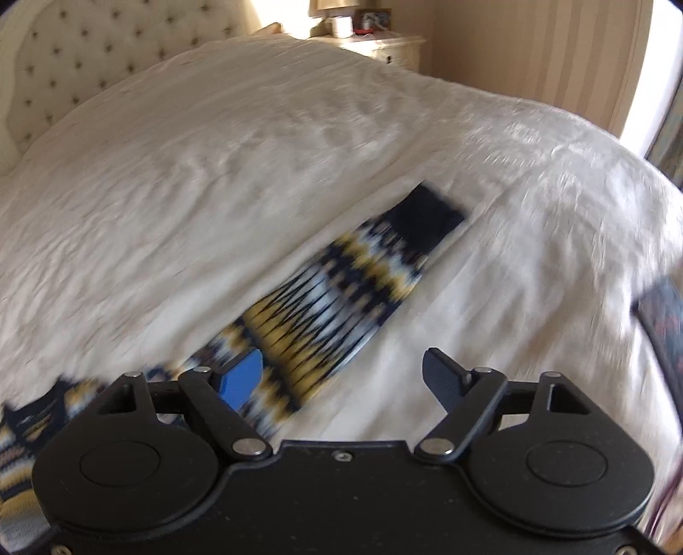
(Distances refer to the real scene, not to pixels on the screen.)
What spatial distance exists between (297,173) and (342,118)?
0.647 ft

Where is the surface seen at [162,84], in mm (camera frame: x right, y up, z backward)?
(-662, 712, -849)

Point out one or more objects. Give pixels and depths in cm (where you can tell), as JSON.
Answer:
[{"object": "nightstand", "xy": [384, 46], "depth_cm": 117.2}, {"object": "tufted cream headboard", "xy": [86, 56]}]

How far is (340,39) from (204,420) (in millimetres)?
1620

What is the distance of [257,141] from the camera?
56.8 centimetres

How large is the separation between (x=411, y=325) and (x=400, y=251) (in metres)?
0.073

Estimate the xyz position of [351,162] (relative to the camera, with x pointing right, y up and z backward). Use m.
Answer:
(0.010, 0.187, -0.481)

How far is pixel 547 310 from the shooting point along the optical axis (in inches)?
9.71

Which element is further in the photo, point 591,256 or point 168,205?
point 168,205

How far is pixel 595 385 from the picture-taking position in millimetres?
196

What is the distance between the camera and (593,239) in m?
0.244

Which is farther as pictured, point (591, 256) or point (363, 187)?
point (363, 187)

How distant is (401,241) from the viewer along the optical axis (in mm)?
309

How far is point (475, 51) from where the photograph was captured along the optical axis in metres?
1.226

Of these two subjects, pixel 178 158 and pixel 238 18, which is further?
pixel 238 18

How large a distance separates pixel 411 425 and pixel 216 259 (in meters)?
0.309

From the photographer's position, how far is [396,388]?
0.871ft

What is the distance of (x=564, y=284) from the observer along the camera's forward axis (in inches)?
9.68
